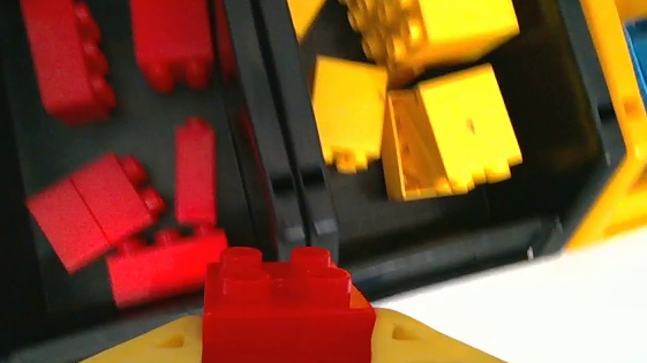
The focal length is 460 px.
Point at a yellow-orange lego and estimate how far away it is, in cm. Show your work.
Position in the image: (348, 98)
Opposite edges: (341, 170), (352, 63)
Apparent size = √((352 − 341)² + (170 − 63)²) = 108 px
Actual size ≈ 4.9 cm
Distance from the camera = focal length × actual size / apparent size = 460 × 4.9 / 108 = 20.9 cm
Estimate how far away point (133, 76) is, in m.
0.217
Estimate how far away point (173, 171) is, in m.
0.214
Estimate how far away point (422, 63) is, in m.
0.197
